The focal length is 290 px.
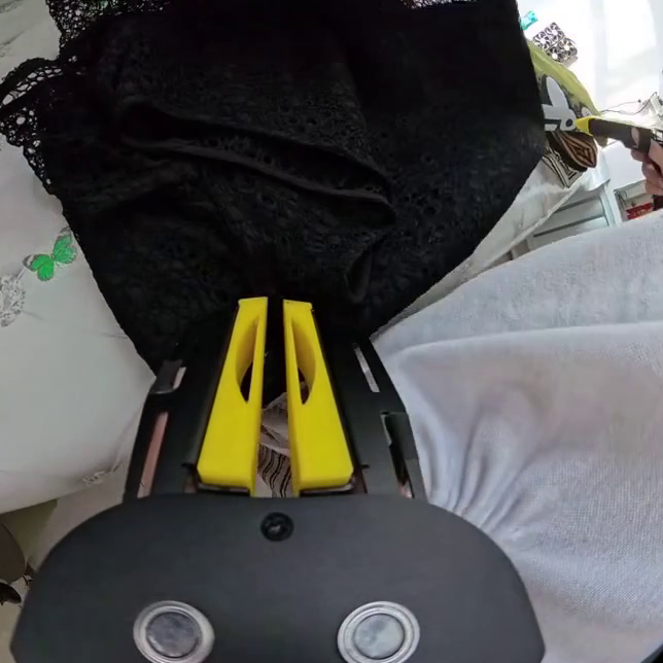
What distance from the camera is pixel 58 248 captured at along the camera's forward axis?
0.421ft

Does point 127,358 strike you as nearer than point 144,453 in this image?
No

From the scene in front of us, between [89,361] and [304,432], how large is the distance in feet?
0.505

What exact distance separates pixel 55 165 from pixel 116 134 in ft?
0.157

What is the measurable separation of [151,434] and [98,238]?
0.454 ft

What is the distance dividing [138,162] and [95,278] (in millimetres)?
77

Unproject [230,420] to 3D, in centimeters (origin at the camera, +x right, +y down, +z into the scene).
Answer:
(-2.6, 2.4, 7.2)

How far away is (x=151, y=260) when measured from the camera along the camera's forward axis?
0.141 meters

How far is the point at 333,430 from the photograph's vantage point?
2.95 inches

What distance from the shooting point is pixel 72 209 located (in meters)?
0.117

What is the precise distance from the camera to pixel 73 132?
0.104m

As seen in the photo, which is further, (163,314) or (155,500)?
(163,314)

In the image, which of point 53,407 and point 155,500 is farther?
point 53,407

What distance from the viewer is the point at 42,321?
0.121 metres

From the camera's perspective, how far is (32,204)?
0.382 feet

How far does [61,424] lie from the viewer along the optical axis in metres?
0.125

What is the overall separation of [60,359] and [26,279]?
6.0 cm

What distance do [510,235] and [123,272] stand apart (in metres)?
0.495

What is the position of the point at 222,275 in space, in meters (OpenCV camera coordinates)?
(-0.063, -0.032, 0.158)

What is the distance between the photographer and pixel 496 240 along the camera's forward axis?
36.7 centimetres

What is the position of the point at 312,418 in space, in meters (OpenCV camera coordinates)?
(-0.005, 0.024, 0.077)
